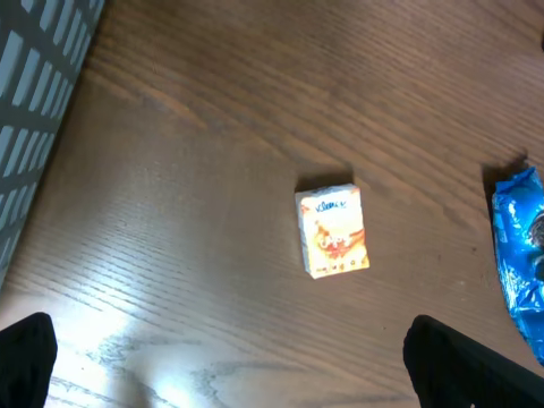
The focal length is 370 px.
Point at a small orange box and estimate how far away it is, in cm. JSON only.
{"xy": [332, 230], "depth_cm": 31.4}
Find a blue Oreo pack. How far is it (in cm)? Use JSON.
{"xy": [527, 272], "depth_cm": 35.3}
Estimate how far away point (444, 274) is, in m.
0.365
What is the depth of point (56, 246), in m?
0.314
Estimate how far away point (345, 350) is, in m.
0.359
